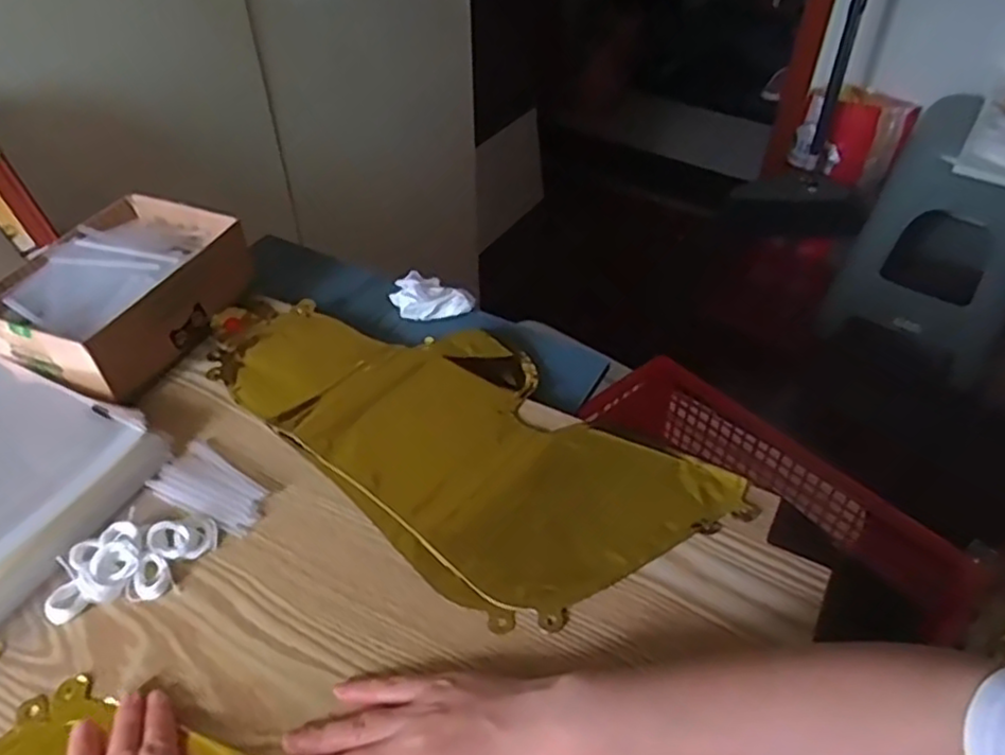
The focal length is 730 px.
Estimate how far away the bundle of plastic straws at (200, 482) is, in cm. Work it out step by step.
Endpoints: (170, 461), (253, 525)
Physical size ≈ 7.3 cm
Size in the image = sqrt((253 - 170)^2 + (525 - 461)^2) = 105 px
Depth = focal length * physical size / size in the image = 730 * 7.3 / 105 = 50.8 cm
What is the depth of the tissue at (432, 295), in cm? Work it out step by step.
Endpoints: (394, 281), (473, 308)
Physical size ≈ 7.7 cm
Size in the image = sqrt((473 - 394)^2 + (308 - 281)^2) = 83 px
Depth = focal length * physical size / size in the image = 730 * 7.7 / 83 = 67.7 cm
